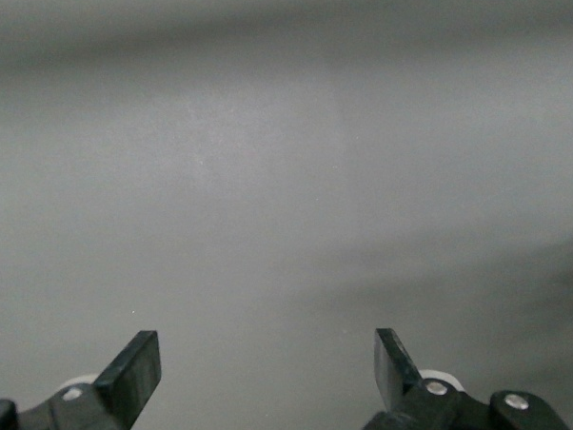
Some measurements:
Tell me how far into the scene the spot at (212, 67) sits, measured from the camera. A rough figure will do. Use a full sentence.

The image puts the spot at (212, 67) at a depth of 533 millimetres.

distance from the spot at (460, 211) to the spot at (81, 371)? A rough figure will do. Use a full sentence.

The distance from the spot at (460, 211) to the spot at (81, 371) is 636 millimetres.

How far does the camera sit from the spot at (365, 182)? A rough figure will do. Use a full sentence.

The distance from the camera to the spot at (365, 182) is 543 millimetres.

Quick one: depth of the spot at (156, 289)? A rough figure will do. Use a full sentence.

The spot at (156, 289) is at a depth of 566 millimetres.

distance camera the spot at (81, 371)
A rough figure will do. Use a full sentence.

Along the camera's viewing axis, the spot at (81, 371) is 582 millimetres out.

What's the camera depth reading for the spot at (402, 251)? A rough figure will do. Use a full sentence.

The camera is separated from the spot at (402, 251) by 551 millimetres.

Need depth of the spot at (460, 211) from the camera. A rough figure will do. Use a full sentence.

The image puts the spot at (460, 211) at a depth of 544 millimetres.

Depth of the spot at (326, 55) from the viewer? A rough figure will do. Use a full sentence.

In camera coordinates, the spot at (326, 55) has a depth of 528 millimetres.

